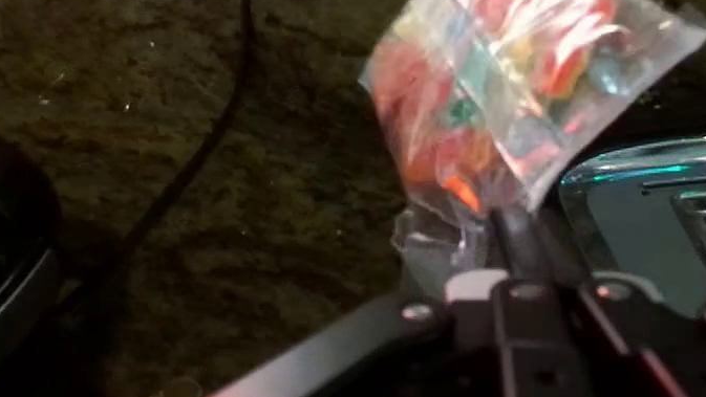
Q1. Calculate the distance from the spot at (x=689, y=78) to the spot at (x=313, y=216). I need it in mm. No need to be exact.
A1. Roughly 210 millimeters in a straight line.

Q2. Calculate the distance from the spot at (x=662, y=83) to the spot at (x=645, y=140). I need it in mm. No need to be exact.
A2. Roughly 42 millimeters in a straight line.

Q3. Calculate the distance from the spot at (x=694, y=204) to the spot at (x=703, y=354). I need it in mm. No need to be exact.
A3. Roughly 248 millimeters in a straight line.

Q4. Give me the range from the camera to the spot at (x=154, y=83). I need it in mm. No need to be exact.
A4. Depth: 393 millimeters.

